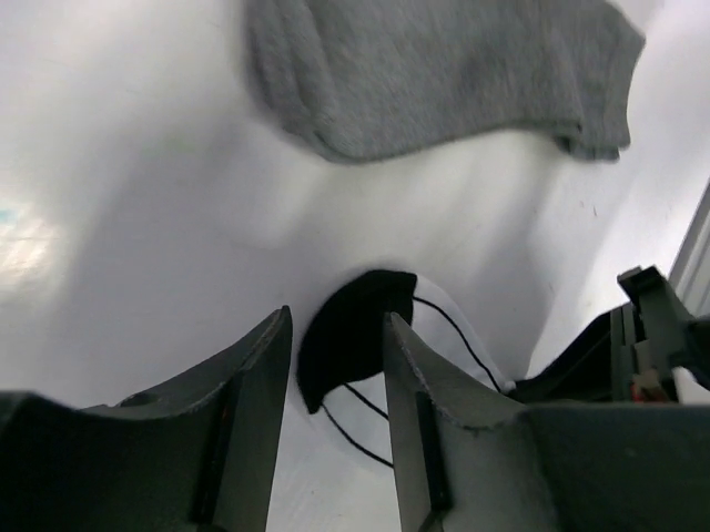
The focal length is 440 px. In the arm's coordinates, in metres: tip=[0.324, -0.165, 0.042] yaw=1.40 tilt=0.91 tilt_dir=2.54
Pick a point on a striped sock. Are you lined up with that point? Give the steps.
Striped sock: pixel (350, 333)
Where the gripper would land, going straight down: (301, 305)
Error right in the picture ≈ 0.021 m
Error up in the picture ≈ -0.013 m
Picture right, in the arm's axes = (cos(yaw), sin(yaw)) = (cos(1.40), sin(1.40)) = (0.170, 0.985)
Picture up, in the arm's axes = (-sin(yaw), cos(yaw)) = (-0.985, 0.170)
Move = error right * picture right + error up * picture up = 0.021 * (0.170, 0.985) + (-0.013) * (-0.985, 0.170) = (0.016, 0.018) m
Target = tip + move = (0.324, -0.165) + (0.016, 0.018) = (0.340, -0.147) m
Distance to move = sqrt(0.016^2 + 0.018^2) = 0.024 m
Lined up (within 0.02 m)? 0.024 >= 0.02, so no
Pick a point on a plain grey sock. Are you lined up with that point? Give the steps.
Plain grey sock: pixel (444, 78)
Where the gripper would land, going straight down: (301, 305)
Error right in the picture ≈ 0.062 m
Error up in the picture ≈ 0.099 m
Picture right, in the arm's axes = (cos(yaw), sin(yaw)) = (cos(1.40), sin(1.40)) = (0.170, 0.985)
Picture up, in the arm's axes = (-sin(yaw), cos(yaw)) = (-0.985, 0.170)
Move = error right * picture right + error up * picture up = 0.062 * (0.170, 0.985) + 0.099 * (-0.985, 0.170) = (-0.087, 0.078) m
Target = tip + move = (0.324, -0.165) + (-0.087, 0.078) = (0.237, -0.087) m
Distance to move = sqrt((-0.087)^2 + 0.078^2) = 0.117 m
Lined up (within 0.02 m)? 0.117 >= 0.02, so no
